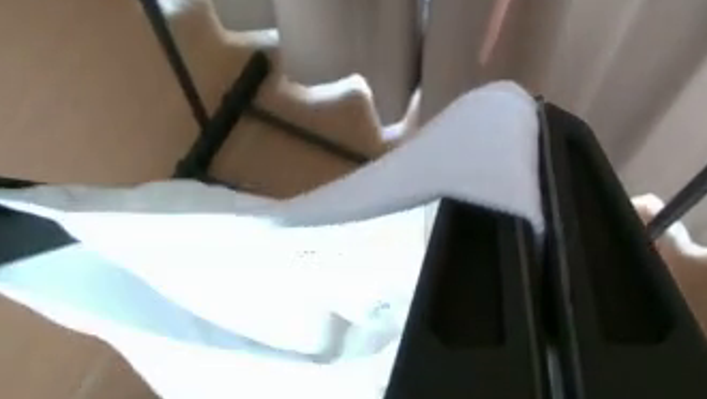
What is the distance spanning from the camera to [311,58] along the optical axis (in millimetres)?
1303

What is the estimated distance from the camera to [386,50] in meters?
1.097

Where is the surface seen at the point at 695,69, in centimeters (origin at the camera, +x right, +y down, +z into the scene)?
(42.4, -16.1, 80.6)

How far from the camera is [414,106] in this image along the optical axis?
1.260m

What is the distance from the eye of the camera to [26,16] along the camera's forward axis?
1.559 meters

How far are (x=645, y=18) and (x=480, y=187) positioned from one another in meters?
0.860

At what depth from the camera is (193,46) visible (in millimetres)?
1511

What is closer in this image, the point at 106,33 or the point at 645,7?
the point at 645,7

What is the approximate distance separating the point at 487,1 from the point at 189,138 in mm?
725

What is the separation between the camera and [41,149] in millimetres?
1436

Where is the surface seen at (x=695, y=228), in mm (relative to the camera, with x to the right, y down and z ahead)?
(619, 55, 1191)

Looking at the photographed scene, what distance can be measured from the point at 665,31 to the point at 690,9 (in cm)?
6.7

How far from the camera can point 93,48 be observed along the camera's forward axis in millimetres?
1527

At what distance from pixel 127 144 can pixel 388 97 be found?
0.540 m

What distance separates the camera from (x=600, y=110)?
1.071 metres

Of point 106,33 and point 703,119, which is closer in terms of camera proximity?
point 703,119

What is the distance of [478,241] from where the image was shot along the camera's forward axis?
0.341 feet

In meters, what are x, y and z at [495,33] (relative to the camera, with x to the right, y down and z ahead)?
(0.212, -0.248, 1.009)

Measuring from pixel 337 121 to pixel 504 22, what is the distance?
528 mm

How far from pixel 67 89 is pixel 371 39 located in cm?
69.7
